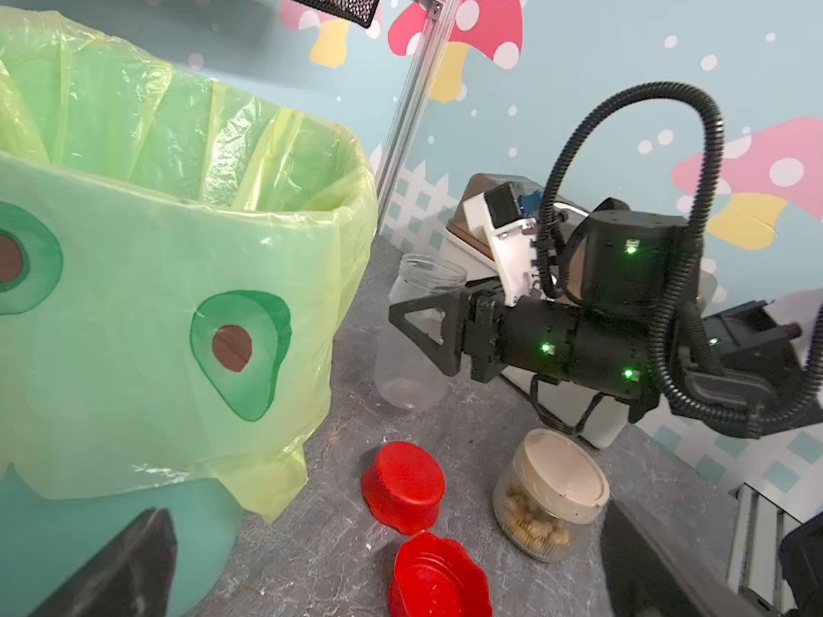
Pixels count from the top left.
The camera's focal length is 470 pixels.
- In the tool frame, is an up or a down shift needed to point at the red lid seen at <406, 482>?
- Down.
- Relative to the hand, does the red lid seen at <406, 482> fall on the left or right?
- Right.
